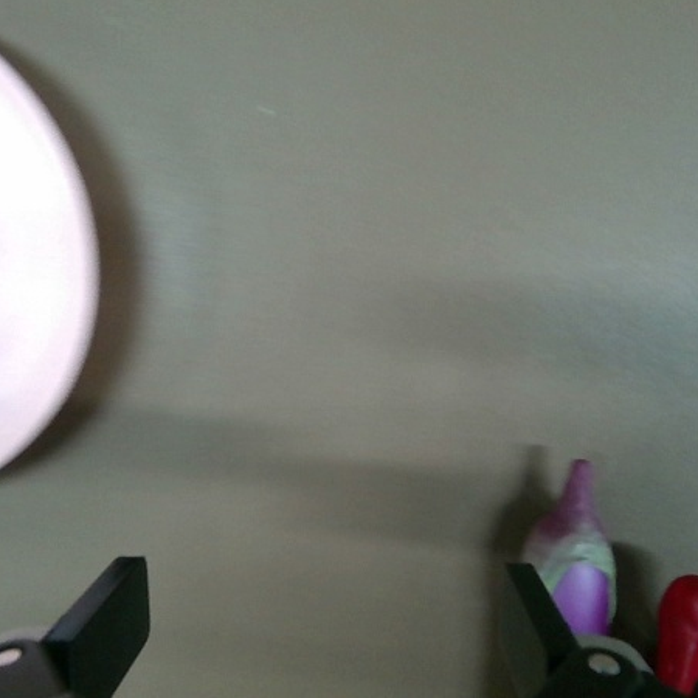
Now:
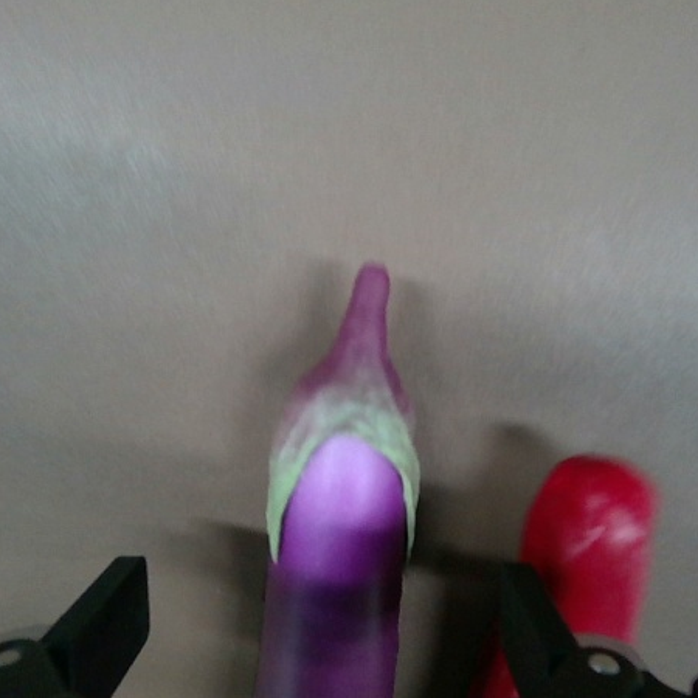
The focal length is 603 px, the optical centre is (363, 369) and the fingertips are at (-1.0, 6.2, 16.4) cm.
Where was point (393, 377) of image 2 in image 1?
[599, 526]
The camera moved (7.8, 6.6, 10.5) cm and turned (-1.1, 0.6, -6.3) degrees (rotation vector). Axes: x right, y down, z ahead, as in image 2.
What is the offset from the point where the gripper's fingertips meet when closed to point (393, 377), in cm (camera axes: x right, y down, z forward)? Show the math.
Same point in image 1: (599, 526)
Lens distortion: small
With the camera's turn undone = (599, 526) rotated by (1.1, -0.6, 6.3) degrees = (573, 537)
Disparity in x = 573 - 393 = 180 px
Pixels from centre = 573 - 363 = 210 px
Depth = (focal length · move right - pixels from centre · move ahead) / disparity = (603 · 7.8 - 210 · 10.5) / 180 = (4703.4 - 2205) / 180 = 2498.4 / 180 = 13.9 cm
Right of the camera = (x - centre x) · depth / focal length = (393 - 363) · 13.9 / 603 = 0.7 cm
Down from the camera = (y - centre y) · depth / focal length = (377 - 369) · 13.9 / 603 = 0.2 cm
From the fingertips = (right, down, depth) - fingertips = (0.7, 0.2, 13.9) - (-1.0, 6.2, 16.4) = (1.7, -6.0, -2.5) cm
Would closing now pinch that exact spot? no
